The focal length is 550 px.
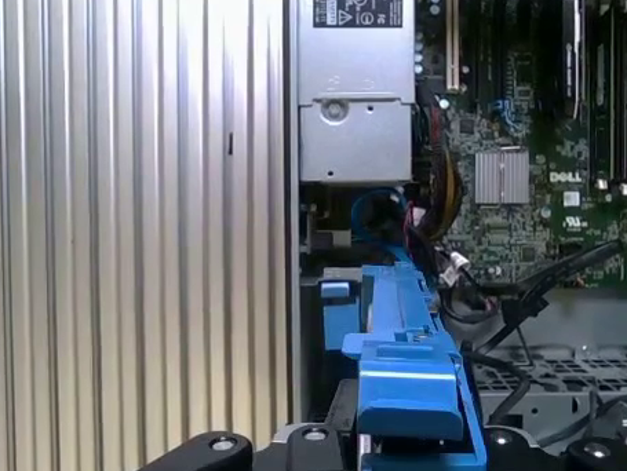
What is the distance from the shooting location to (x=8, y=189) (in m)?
0.49

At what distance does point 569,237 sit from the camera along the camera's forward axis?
437 mm

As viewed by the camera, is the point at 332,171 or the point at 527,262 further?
the point at 527,262

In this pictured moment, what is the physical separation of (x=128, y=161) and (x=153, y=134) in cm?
3.2

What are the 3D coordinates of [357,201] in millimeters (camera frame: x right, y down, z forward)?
(31, -24, 381)

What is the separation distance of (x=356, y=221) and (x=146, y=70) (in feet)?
0.79

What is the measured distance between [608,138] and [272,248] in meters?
0.29

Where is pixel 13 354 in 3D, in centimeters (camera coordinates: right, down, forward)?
(-26.6, 10.6, 50.1)

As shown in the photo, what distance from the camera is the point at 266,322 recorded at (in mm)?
479

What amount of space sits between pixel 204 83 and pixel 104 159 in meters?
0.11

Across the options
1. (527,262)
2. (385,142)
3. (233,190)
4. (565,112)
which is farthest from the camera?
(233,190)

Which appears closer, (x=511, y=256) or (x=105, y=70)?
(x=511, y=256)

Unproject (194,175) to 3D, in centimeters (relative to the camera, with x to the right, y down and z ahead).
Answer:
(-10.2, -5.2, 48.1)

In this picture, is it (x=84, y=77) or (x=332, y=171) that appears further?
(x=84, y=77)

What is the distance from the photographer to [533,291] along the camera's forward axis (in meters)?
0.42

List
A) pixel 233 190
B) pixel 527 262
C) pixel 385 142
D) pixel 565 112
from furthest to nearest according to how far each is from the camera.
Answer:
pixel 233 190 > pixel 527 262 > pixel 565 112 > pixel 385 142

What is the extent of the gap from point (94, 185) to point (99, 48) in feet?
0.39

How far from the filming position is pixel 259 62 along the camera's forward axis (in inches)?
18.67

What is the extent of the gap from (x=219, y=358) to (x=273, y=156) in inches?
7.20

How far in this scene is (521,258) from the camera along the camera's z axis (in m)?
0.44

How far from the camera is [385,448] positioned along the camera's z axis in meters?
0.11

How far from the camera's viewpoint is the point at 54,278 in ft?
1.62

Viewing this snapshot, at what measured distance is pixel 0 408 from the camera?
0.50 meters
